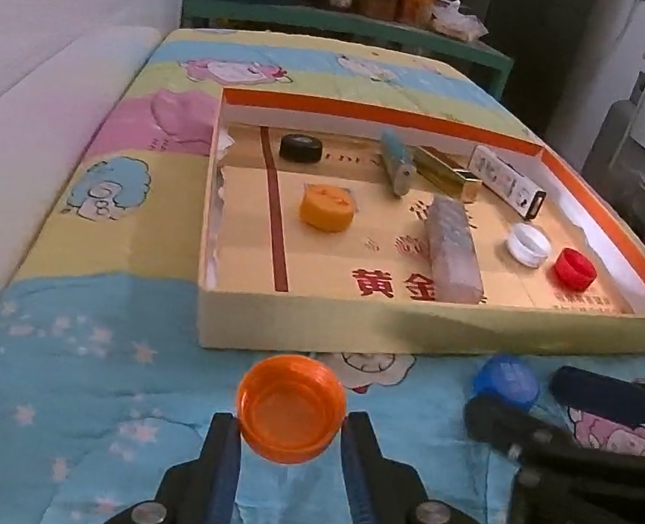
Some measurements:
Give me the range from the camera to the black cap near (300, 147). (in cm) 30.6 centimeters
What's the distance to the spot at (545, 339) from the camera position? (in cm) 20.8 centimeters
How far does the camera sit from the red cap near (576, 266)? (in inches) 11.0 inches
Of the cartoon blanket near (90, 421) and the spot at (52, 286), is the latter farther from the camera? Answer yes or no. yes
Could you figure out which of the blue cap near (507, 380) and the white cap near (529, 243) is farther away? the white cap
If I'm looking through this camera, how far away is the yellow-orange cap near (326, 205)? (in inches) 9.7 inches
